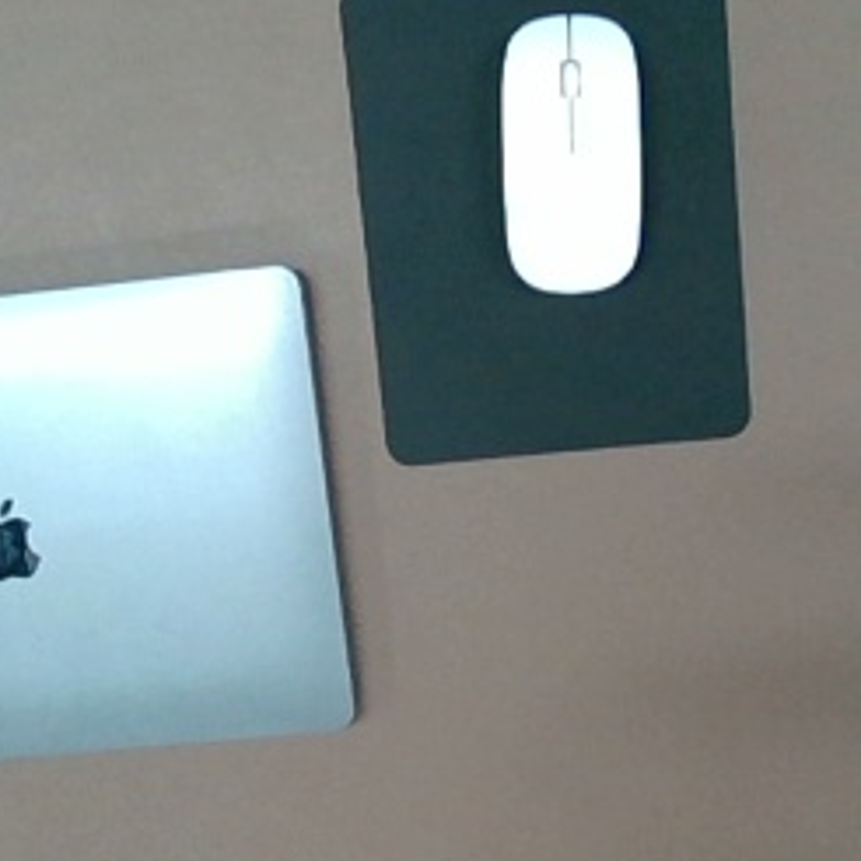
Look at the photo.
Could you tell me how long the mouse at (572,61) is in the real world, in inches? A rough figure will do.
about 4in
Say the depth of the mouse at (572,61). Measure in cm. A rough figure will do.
about 56cm
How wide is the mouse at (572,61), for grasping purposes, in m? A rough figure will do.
about 0.06m
